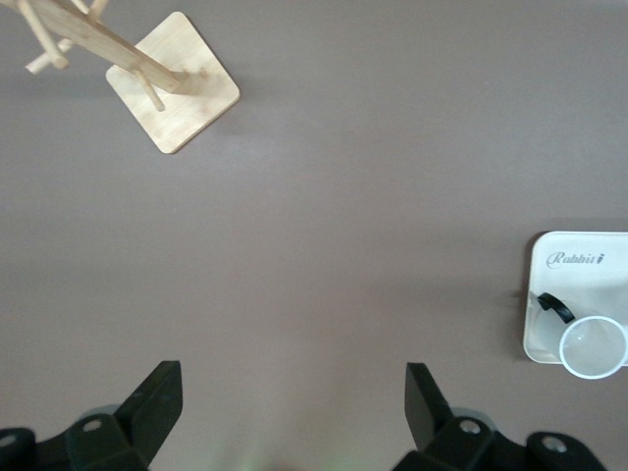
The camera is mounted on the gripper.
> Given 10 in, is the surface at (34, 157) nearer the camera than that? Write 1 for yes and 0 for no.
0
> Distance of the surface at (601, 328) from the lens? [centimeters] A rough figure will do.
~57 cm
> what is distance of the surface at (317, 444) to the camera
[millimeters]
~682 mm
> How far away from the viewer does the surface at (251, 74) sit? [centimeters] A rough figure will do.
~60 cm
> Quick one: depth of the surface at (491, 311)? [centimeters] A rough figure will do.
~63 cm
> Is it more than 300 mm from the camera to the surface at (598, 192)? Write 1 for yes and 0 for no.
1
